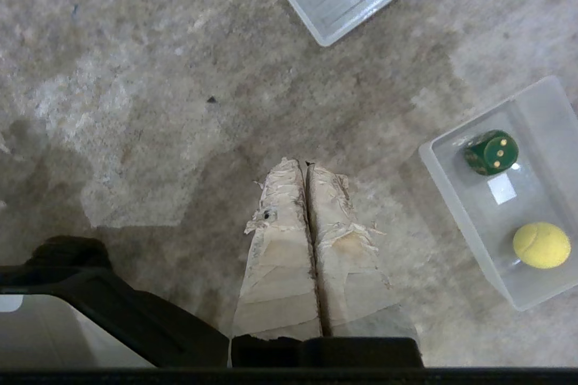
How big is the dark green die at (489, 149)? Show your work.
Physical size ≈ 5.7 cm
Endpoints: (482, 134), (501, 172)
Apparent size = √((501 − 482)² + (172 − 134)²) = 42 px
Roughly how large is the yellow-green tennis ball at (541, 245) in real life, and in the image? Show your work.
Physical size ≈ 6.5 cm
Endpoints: (541, 222), (541, 268)
Apparent size = 268 − 222 = 46 px
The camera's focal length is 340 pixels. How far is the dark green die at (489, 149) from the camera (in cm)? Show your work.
Distance = focal length × physical size / apparent size = 340 × 5.7 / 42 = 46.1 cm
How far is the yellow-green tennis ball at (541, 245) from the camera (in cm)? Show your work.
Distance = focal length × physical size / apparent size = 340 × 6.5 / 46 = 48.0 cm
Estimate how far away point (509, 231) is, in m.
0.493
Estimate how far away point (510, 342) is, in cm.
50.9
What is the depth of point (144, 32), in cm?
51.8
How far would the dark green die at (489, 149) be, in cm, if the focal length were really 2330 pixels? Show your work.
Distance = focal length × physical size / apparent size = 2330 × 5.7 / 42 = 316.2 cm
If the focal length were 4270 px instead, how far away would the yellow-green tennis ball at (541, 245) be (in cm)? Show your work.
Distance = focal length × physical size / apparent size = 4270 × 6.5 / 46 = 603.4 cm
